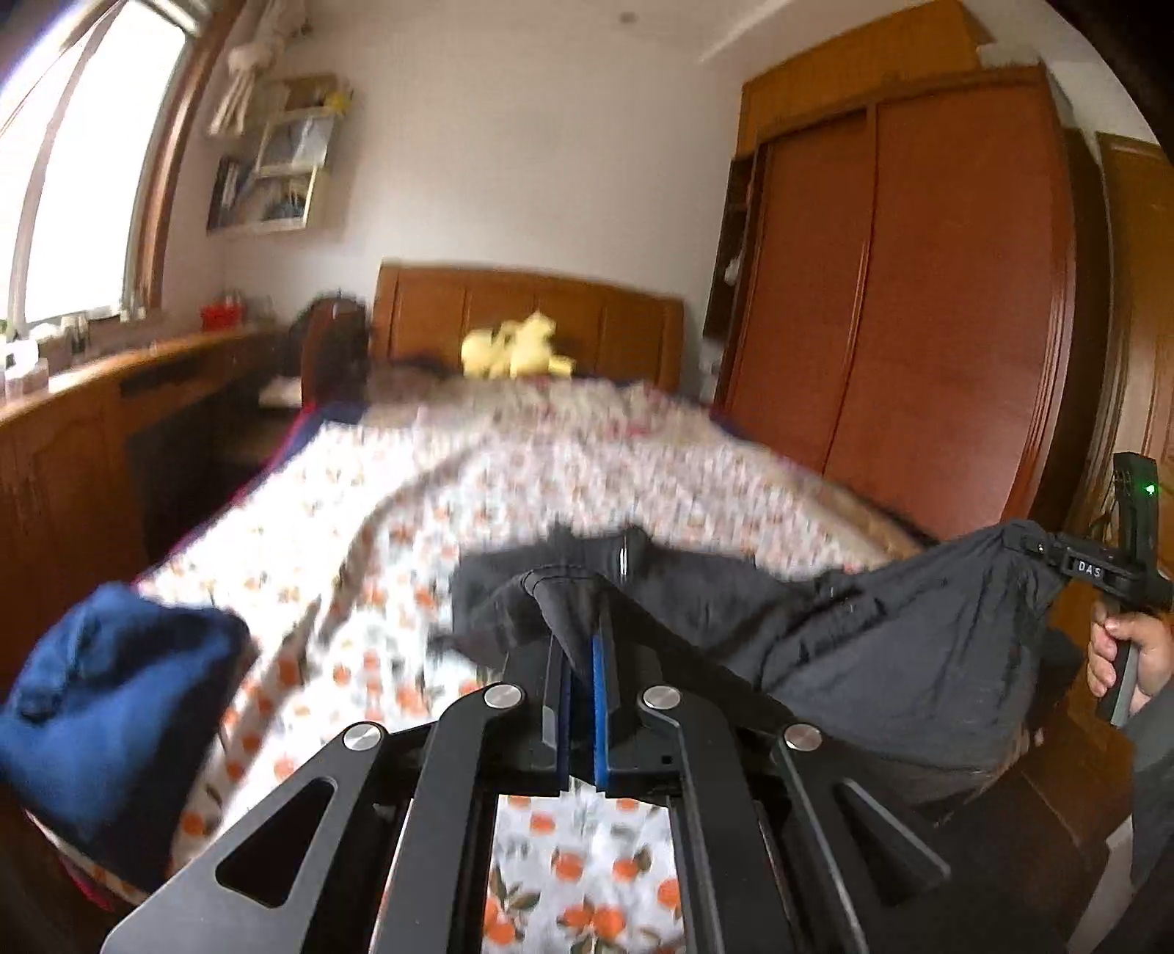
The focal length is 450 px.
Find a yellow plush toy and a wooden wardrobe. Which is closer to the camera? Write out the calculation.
Yellow plush toy: pixel (514, 353), depth ~ 181.5 cm
Wooden wardrobe: pixel (918, 294), depth ~ 90.8 cm
Depths: 90.8 < 181.5
Closer: wooden wardrobe
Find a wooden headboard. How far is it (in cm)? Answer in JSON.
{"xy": [499, 296], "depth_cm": 190.7}
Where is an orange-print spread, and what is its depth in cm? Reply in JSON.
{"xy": [514, 478], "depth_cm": 99.0}
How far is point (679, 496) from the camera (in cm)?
102.1
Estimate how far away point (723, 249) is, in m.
2.073
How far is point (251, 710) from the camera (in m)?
0.298
